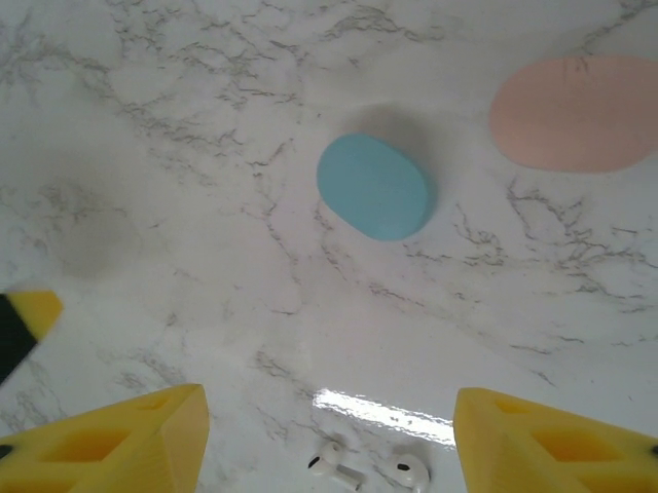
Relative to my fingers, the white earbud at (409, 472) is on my right.
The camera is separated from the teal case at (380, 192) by 0.185m.
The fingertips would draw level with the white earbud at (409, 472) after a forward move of 0.063m.
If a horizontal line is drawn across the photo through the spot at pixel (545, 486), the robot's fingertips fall above it.
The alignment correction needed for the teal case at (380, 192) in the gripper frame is 0.022m to the right and 0.014m up.
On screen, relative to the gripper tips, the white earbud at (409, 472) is lower.
